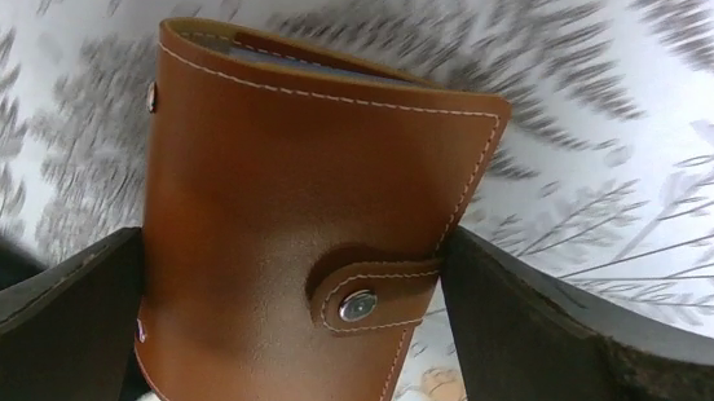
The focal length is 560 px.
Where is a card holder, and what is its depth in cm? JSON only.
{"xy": [298, 227], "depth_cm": 11.5}
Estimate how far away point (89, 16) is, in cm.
14.0
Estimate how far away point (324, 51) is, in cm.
12.5
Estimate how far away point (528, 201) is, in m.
0.139
